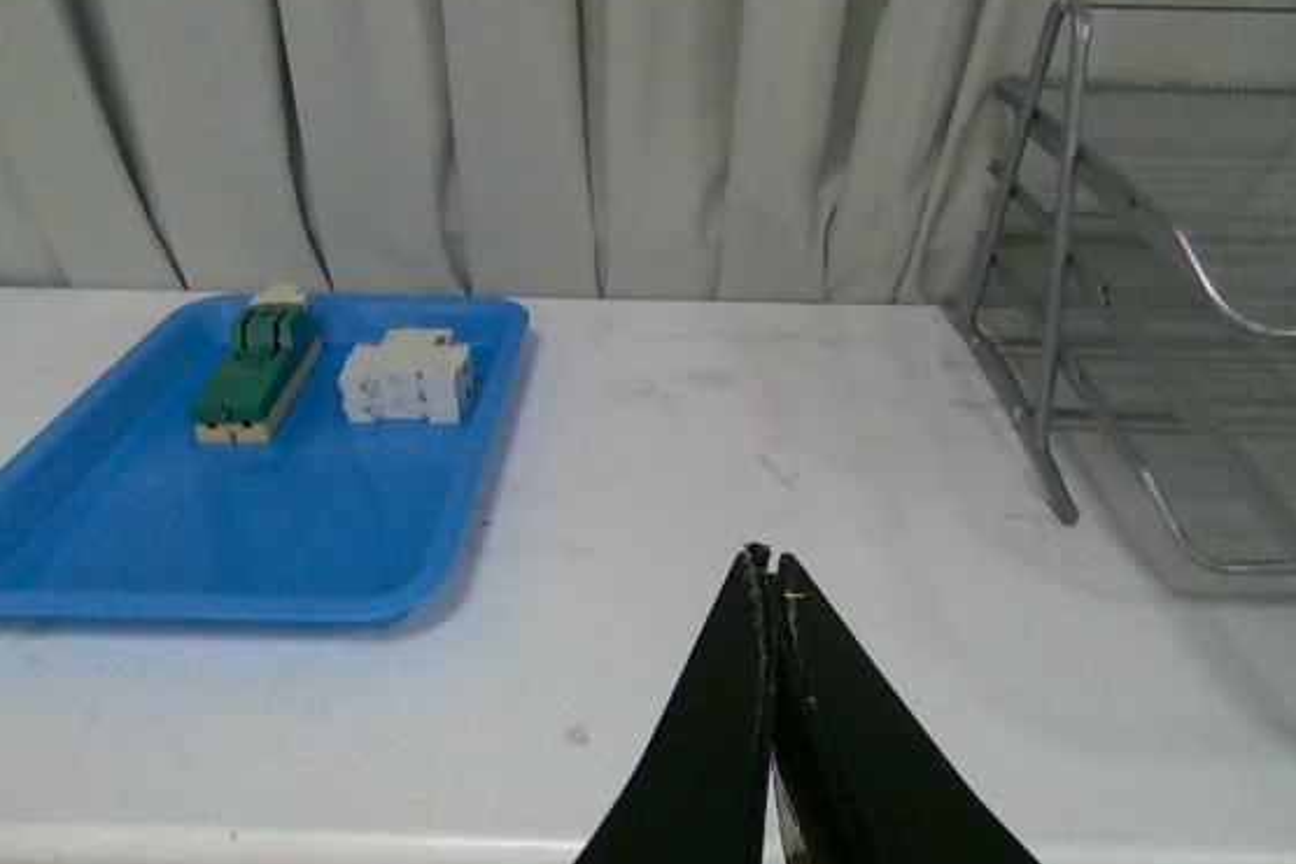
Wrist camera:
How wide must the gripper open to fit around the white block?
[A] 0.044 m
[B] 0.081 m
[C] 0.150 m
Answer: [B] 0.081 m
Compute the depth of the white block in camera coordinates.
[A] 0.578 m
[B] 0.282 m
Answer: [A] 0.578 m
